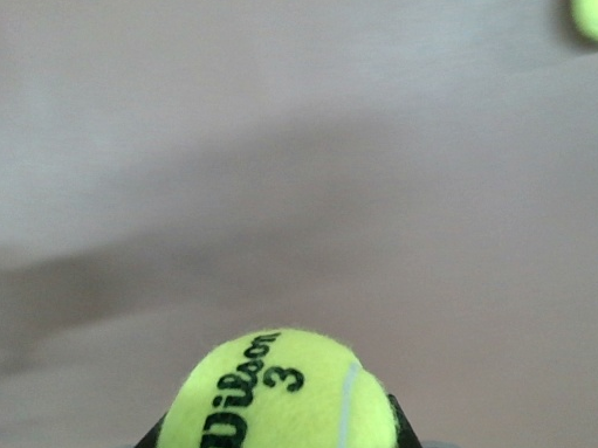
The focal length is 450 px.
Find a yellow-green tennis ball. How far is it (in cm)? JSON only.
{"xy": [279, 432], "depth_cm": 10.7}
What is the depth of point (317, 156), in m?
0.394
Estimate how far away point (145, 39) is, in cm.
37.7
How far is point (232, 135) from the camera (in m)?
0.396
